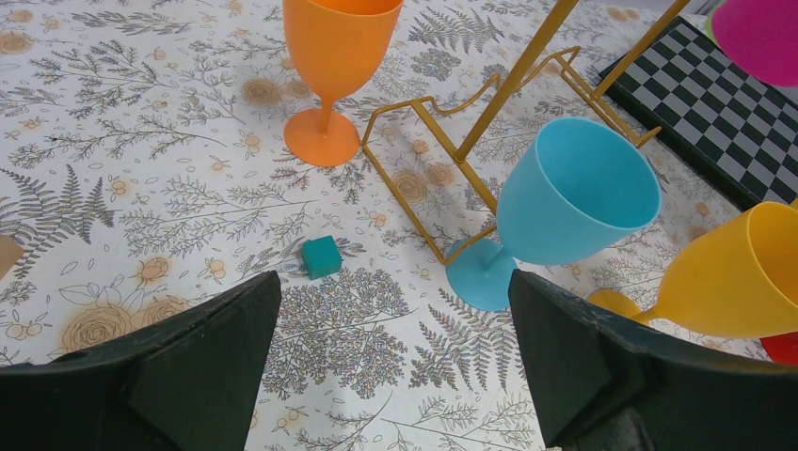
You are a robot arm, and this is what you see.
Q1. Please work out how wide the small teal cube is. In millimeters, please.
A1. 28 mm

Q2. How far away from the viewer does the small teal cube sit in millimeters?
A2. 323 mm

